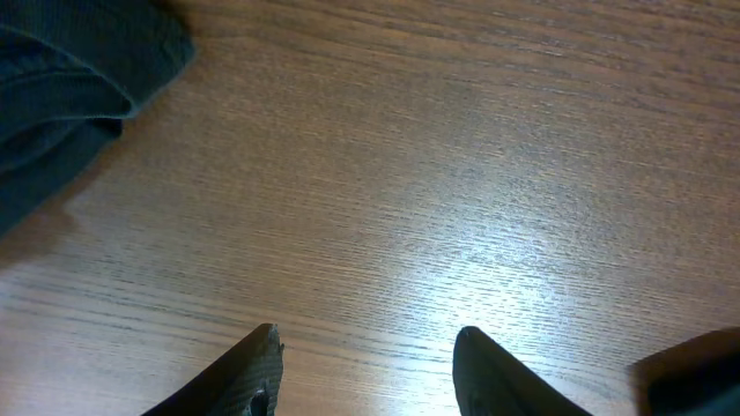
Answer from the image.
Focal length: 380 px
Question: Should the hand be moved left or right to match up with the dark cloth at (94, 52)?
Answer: Easy: left.

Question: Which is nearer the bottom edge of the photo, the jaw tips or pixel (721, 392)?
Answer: Pixel (721, 392) is nearer the bottom of the photo than the jaw tips.

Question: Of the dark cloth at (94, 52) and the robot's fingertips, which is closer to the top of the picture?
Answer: The dark cloth at (94, 52) is nearer the top of the picture than the robot's fingertips.

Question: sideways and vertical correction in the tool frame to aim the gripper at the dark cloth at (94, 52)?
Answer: You'd move 4.1 inches to the left and 2.6 inches up.

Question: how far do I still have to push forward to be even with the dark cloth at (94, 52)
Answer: Close to 3.1 inches.

